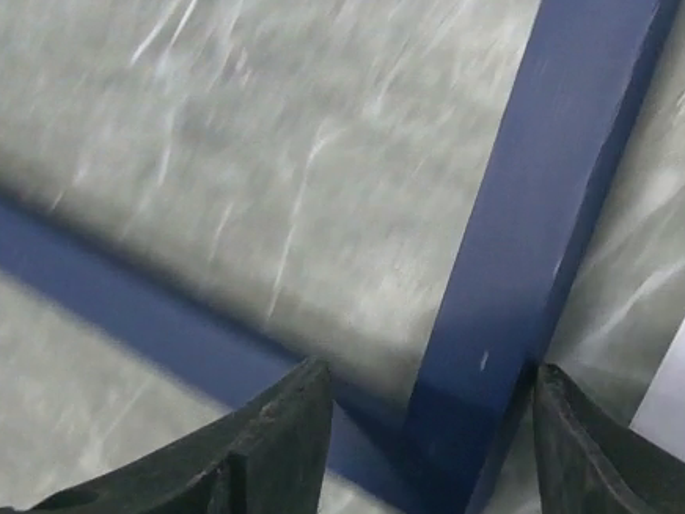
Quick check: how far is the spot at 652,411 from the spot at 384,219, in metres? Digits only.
0.075

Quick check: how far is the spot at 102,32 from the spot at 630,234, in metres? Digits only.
0.158

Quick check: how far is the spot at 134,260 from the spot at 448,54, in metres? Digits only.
0.115

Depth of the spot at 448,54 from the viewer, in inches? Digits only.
6.0

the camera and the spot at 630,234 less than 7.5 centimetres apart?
Nope.

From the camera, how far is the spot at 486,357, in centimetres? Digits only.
13.6

